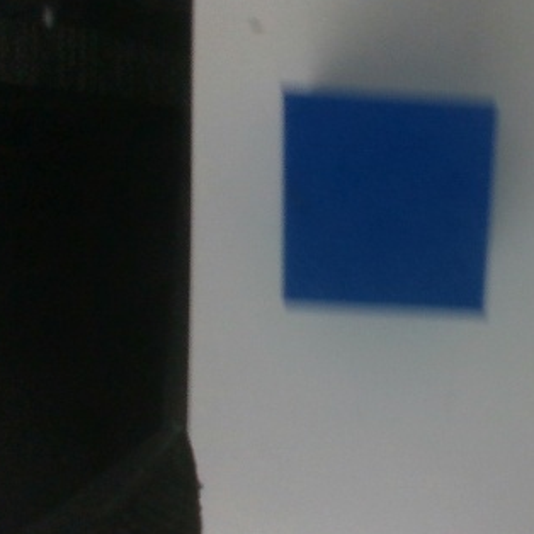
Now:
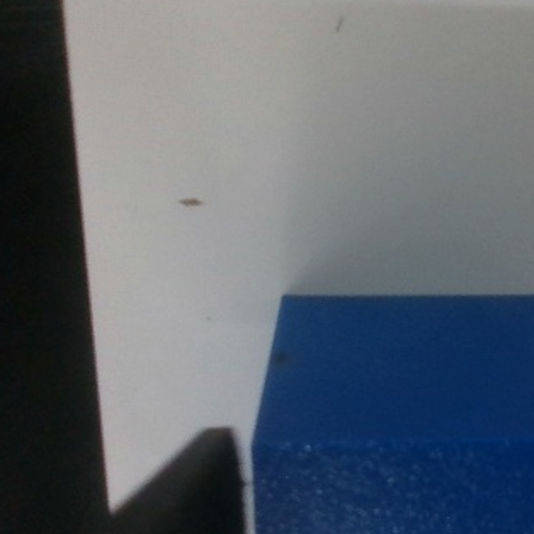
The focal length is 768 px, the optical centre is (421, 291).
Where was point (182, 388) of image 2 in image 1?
[255, 197]
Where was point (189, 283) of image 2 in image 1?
[264, 127]
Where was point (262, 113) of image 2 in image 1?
[315, 22]
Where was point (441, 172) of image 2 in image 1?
[422, 64]
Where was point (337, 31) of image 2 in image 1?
out of view
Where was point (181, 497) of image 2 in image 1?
on the gripper
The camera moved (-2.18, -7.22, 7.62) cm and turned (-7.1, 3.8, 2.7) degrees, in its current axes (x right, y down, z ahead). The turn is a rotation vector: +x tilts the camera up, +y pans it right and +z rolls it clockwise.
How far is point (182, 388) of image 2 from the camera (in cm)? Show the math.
Match in image 1: (255, 197)
Lens distortion: small
Without the rotation = (255, 197) rotated by (7.1, -3.8, -2.7) degrees = (190, 105)
Parallax in y = 105 - 388 = -283 px
Pixels from centre = 105 - 291 = -186 px
Depth = (focal length × move down - pixels from centre × move ahead) / parallax = (768 × (-7.22) - (-186) × 7.62) / (-283) = (-5544.96 - (-1417.32)) / (-283) = -4127.64 / (-283) = 14.6 cm
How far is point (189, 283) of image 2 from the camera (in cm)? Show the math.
Match in image 1: (264, 127)
Lens distortion: small
Without the rotation = (264, 127) rotated by (7.1, -3.8, -2.7) degrees = (193, 30)
Parallax in y = 30 - 283 = -253 px
Pixels from centre = 30 - 291 = -261 px
Depth = (focal length × move down - pixels from centre × move ahead) / parallax = (768 × (-7.22) - (-261) × 7.62) / (-253) = (-5544.96 - (-1988.82)) / (-253) = -3556.14 / (-253) = 14.1 cm
